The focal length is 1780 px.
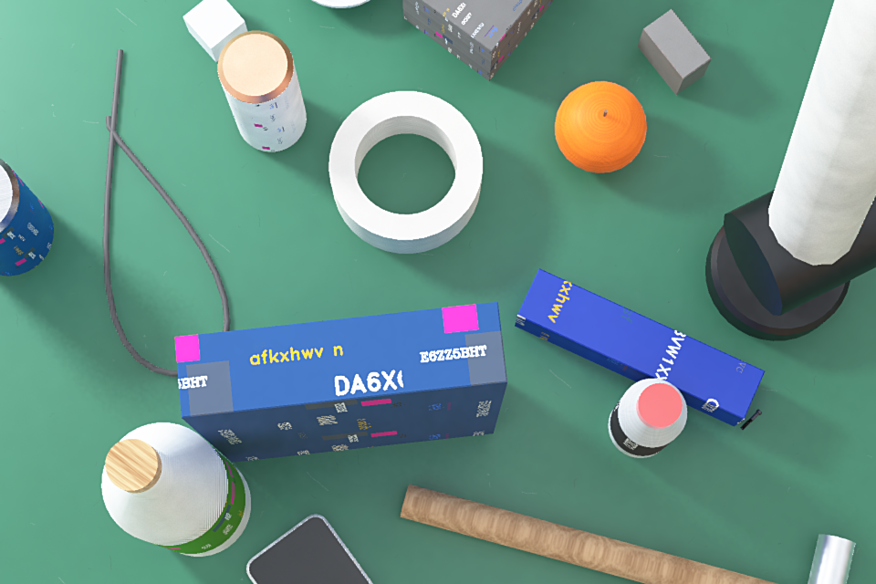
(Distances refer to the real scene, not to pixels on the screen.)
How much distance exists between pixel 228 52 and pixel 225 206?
156 millimetres

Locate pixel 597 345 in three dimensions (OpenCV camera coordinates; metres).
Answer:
(0.115, 0.039, 1.291)

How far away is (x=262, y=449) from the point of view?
1259mm

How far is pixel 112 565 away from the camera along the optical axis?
1305 mm

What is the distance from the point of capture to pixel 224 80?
4.060 ft

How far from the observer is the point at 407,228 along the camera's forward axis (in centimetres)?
130.5

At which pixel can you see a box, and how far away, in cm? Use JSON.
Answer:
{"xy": [638, 347], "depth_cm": 129.0}

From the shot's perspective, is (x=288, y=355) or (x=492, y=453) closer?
(x=288, y=355)

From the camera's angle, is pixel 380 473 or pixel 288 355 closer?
pixel 288 355

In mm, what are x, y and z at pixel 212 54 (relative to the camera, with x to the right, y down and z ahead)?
(-173, -182, 1364)

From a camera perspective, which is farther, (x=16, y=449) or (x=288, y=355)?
(x=16, y=449)

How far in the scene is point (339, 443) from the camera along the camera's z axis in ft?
4.195

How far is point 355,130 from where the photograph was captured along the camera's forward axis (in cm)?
131.9

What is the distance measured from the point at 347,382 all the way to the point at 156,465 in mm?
124

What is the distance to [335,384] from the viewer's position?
1.061 meters

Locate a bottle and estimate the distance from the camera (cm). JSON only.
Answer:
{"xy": [175, 490], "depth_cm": 108.4}

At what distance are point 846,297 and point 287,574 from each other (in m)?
0.466

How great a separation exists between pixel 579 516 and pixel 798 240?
285 mm

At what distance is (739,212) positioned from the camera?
1.208 m
